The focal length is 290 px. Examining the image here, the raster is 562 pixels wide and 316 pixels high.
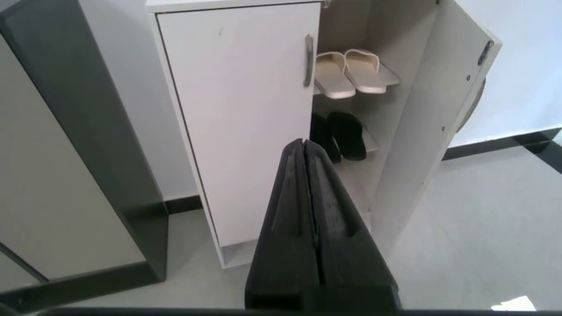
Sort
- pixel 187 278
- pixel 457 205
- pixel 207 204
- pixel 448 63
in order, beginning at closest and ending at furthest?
pixel 448 63 < pixel 207 204 < pixel 187 278 < pixel 457 205

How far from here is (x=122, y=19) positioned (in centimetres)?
64.9

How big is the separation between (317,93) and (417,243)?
2.273ft

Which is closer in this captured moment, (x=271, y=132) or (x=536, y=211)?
(x=271, y=132)

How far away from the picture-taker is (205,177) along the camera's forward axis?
2.101ft

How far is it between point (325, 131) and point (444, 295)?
2.094 feet

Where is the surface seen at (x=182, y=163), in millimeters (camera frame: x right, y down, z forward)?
(-329, 7, 955)

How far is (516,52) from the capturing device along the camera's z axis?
1.03m

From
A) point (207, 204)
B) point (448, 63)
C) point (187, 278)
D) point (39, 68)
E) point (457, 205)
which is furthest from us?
point (457, 205)

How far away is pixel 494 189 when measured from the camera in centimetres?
117.4

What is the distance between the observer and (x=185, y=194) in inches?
41.43

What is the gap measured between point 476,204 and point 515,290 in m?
0.32

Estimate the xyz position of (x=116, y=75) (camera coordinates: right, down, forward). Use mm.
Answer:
(-419, -218, 726)

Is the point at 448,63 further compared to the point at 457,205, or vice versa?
the point at 457,205

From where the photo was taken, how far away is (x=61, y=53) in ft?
1.66

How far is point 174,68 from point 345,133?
20.42 inches

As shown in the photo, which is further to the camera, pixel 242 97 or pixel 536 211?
pixel 536 211

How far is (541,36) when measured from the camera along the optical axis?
1.00 metres

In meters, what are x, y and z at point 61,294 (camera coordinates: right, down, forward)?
(-0.631, 0.383, 0.820)

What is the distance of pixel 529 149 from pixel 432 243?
773 millimetres

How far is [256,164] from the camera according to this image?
0.66 metres

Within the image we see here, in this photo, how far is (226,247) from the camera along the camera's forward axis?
38.17 inches

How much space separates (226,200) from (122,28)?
46.9 centimetres
